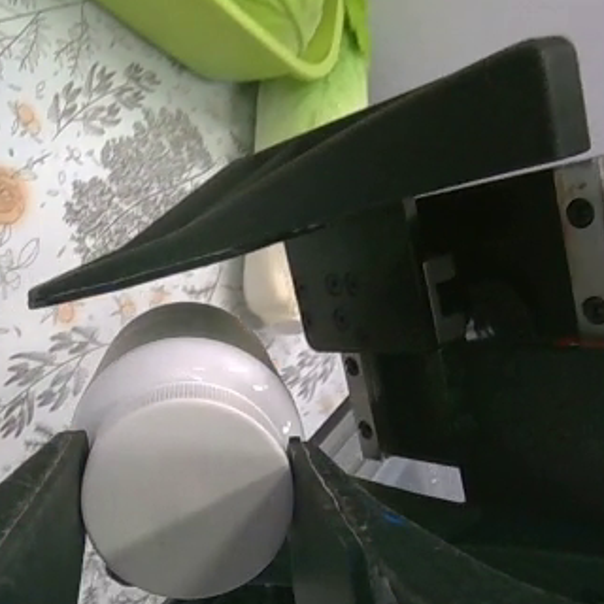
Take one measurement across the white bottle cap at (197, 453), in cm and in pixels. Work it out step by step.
True span ≈ 3.5 cm
Edges: (91, 453), (285, 453)
Apparent span = 285 − 91 = 194 px
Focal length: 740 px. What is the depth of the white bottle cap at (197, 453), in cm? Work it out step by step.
Distance from the camera = focal length × true span / apparent span = 740 × 3.5 / 194 = 13.4 cm
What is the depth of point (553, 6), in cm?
53.2
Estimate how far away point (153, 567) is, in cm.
13.7
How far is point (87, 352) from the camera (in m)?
0.41
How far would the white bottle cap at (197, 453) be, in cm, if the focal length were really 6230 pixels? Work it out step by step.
Distance from the camera = focal length × true span / apparent span = 6230 × 3.5 / 194 = 112.4 cm
